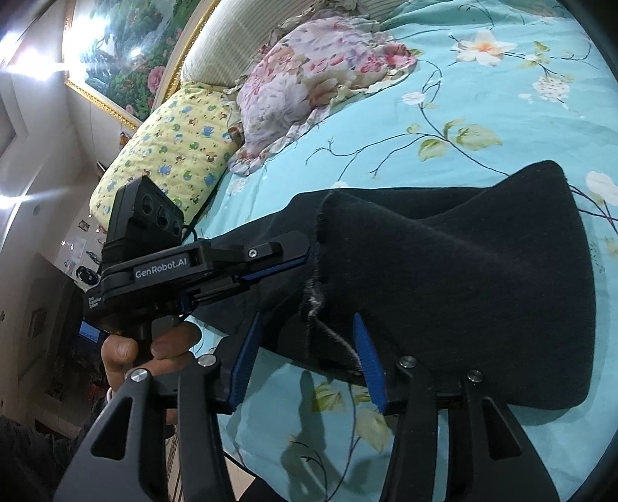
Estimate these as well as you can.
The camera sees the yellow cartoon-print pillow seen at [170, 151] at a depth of 51.0 cm.
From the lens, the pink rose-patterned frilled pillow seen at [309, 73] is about 34.3 cm away.
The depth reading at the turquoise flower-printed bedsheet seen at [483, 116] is 14.8 cm.
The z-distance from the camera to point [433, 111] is 19.8 cm.
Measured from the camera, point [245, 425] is 18.2 cm away.
